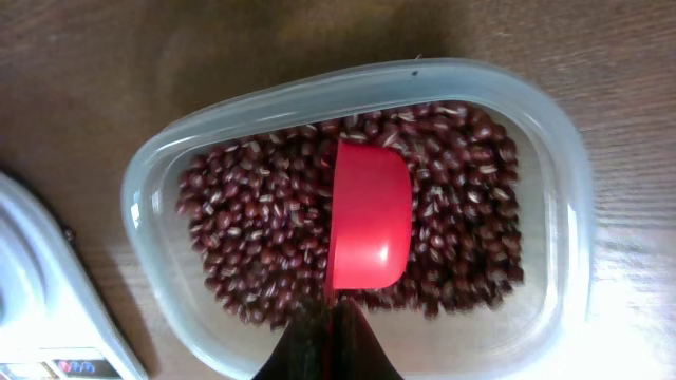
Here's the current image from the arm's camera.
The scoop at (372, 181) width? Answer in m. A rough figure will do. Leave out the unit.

0.03

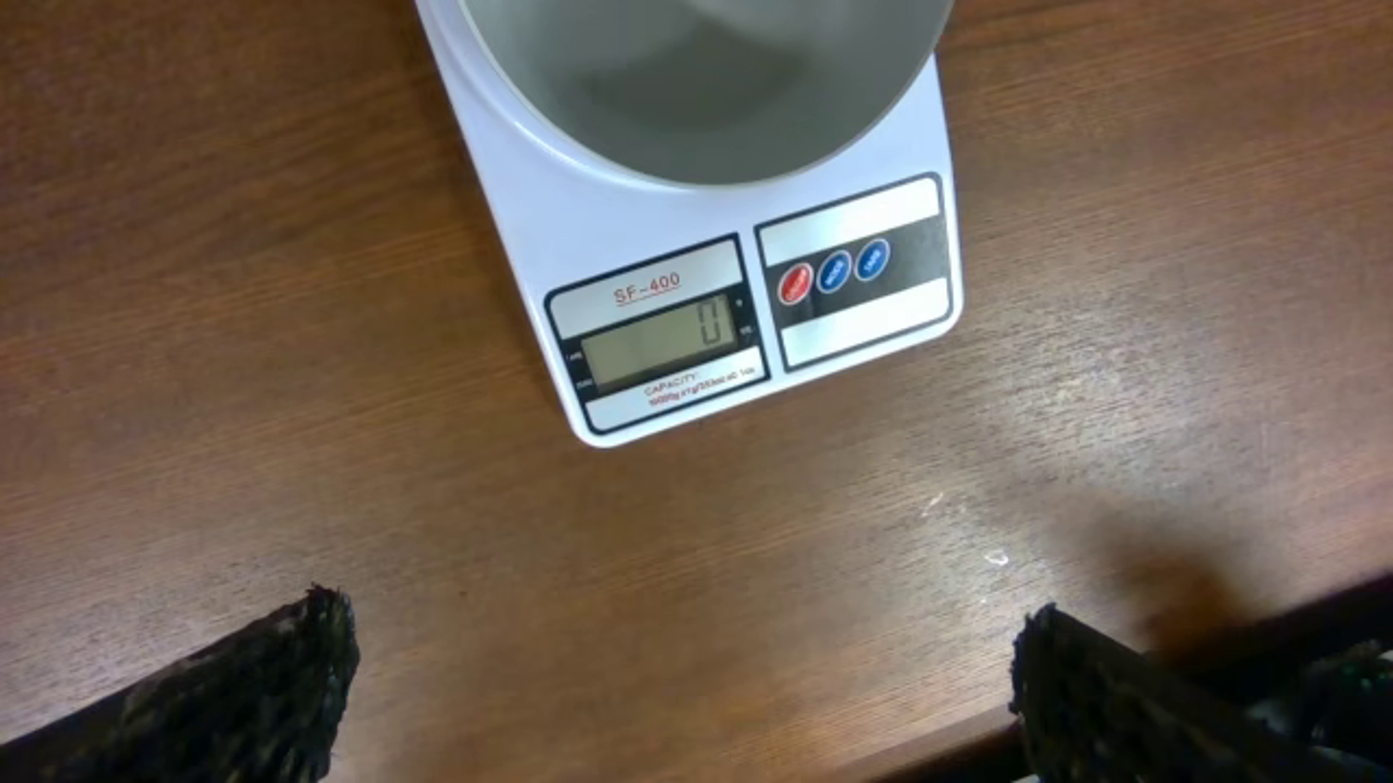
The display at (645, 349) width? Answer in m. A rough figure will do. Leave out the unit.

0.02

